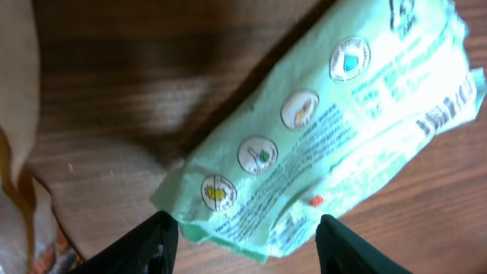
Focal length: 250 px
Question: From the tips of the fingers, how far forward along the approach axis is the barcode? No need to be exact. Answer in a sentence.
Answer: I'd say 1 cm.

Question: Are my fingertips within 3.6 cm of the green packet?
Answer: no

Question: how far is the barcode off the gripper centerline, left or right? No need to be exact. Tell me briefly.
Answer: Estimate: 7 cm to the right.

